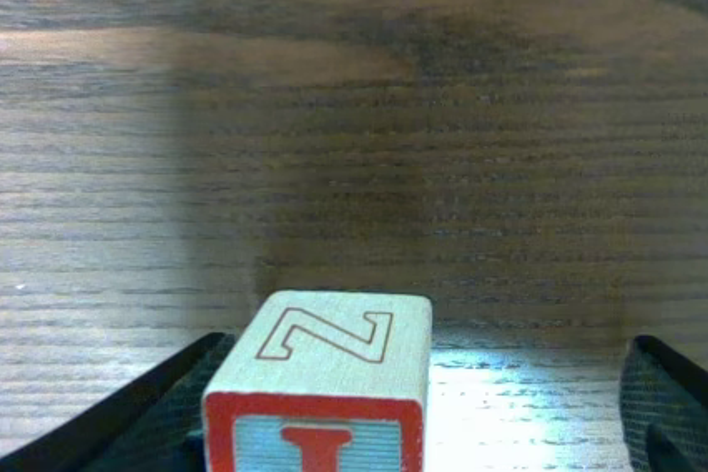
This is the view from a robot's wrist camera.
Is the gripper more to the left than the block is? nope
